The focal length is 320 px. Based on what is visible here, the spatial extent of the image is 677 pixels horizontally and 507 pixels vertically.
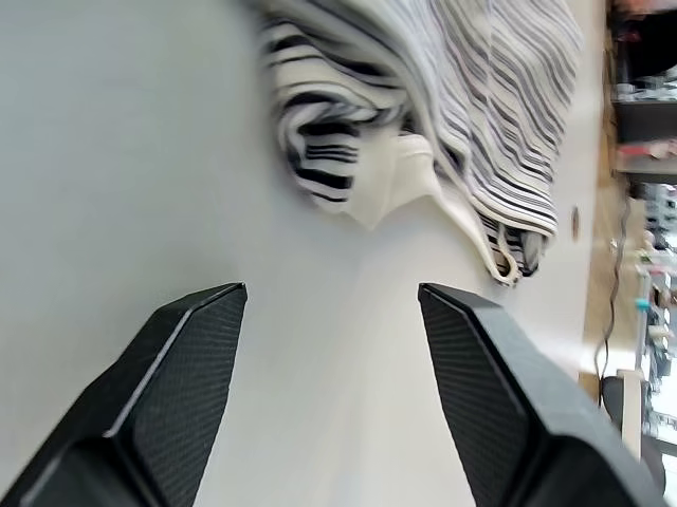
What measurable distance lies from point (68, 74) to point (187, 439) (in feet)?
0.291

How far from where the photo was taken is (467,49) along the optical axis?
0.546 feet

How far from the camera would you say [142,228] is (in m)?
0.087

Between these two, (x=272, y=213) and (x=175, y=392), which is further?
(x=272, y=213)

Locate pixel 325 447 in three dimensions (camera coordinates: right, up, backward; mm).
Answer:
(-4, -72, -132)

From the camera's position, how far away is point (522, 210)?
0.707 ft

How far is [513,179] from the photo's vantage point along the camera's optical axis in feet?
0.700

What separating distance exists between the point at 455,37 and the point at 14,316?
0.202 metres

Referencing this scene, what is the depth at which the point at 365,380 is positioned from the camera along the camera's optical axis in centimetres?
14.5

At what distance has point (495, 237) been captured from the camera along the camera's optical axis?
212mm

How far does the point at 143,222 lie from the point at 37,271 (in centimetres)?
2.5

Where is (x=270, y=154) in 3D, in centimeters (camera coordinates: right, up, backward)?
(-2.1, 3.9, -10.5)

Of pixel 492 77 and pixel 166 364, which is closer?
pixel 166 364

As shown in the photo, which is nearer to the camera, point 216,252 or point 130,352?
point 130,352

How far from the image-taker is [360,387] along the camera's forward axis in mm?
143

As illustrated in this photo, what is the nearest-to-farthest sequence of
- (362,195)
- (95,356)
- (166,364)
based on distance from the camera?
(166,364) → (95,356) → (362,195)

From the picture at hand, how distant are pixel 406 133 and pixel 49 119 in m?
0.103

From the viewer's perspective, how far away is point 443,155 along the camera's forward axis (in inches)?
6.10

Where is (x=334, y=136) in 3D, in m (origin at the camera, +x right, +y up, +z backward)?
(0.000, 0.045, -0.106)

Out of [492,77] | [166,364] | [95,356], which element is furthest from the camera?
[492,77]

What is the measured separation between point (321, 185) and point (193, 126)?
42mm

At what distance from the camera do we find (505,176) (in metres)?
0.208

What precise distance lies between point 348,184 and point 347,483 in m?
0.127
